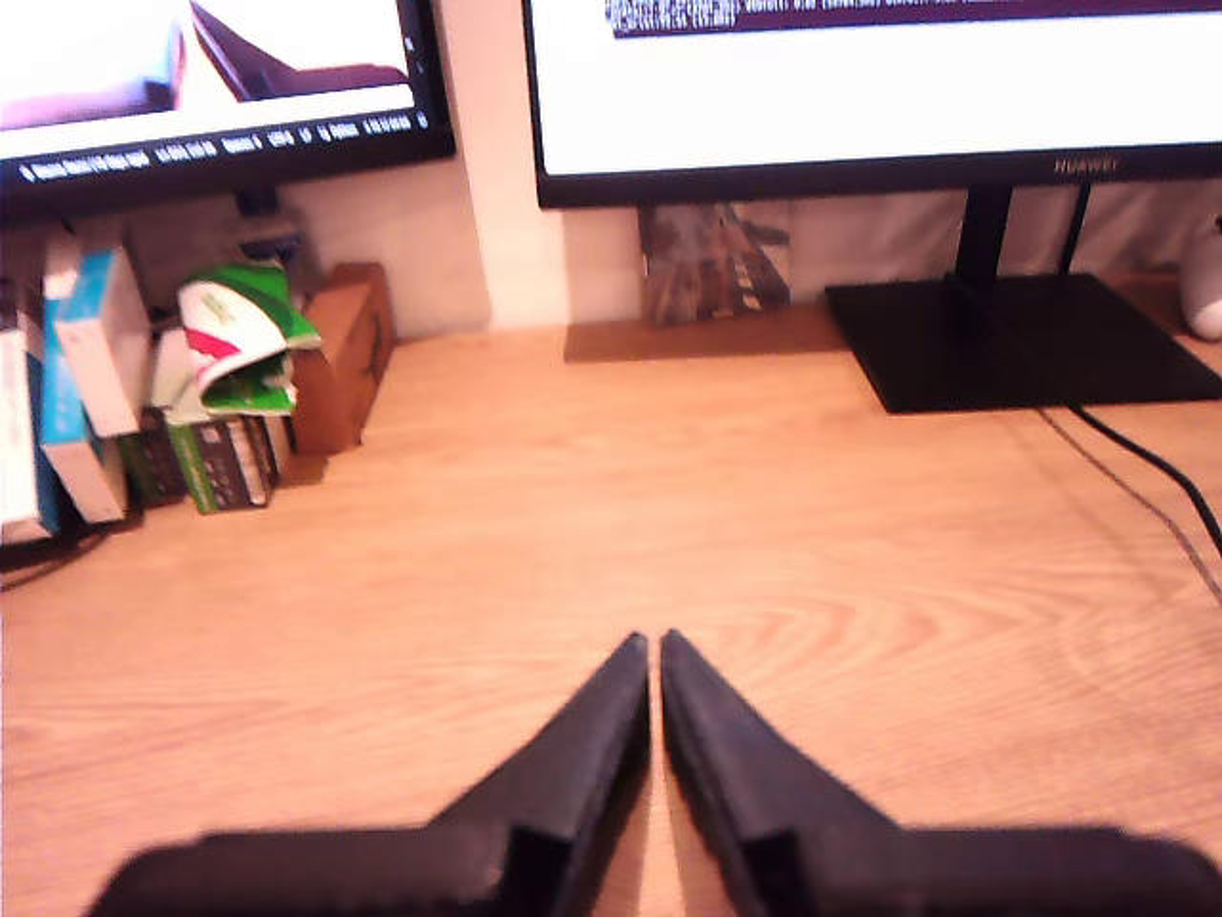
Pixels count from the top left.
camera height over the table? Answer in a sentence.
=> It's 22.4cm up.
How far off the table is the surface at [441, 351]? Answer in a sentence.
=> It's 0.0cm up.
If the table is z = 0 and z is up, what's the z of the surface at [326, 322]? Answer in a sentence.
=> Its height is 5.4cm.
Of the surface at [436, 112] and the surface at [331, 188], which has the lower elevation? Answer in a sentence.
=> It's the surface at [331, 188].
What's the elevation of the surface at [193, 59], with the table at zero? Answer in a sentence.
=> It's 18.4cm up.
